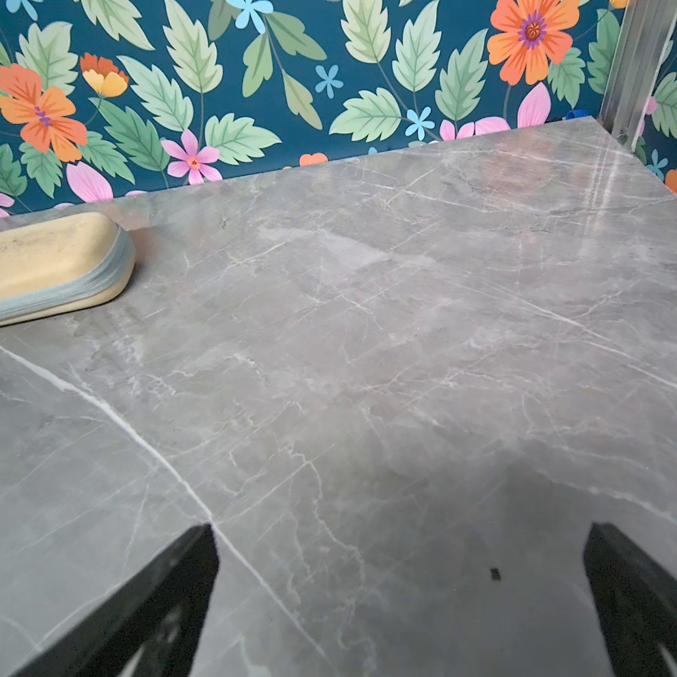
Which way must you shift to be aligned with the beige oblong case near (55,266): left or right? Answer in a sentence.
The side of the gripper that the beige oblong case near (55,266) is on is the left.
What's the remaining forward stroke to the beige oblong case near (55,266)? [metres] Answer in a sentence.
The approach-axis offset between the TCP and the beige oblong case near (55,266) is 0.183 m.
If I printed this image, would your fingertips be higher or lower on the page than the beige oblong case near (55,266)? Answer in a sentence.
The fingertips are lower in the image.
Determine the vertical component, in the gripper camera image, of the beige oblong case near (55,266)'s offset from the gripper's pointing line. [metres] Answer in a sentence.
In the wrist view, the vertical jog that puts the tool tip in line with the beige oblong case near (55,266) is 0.008 m up.
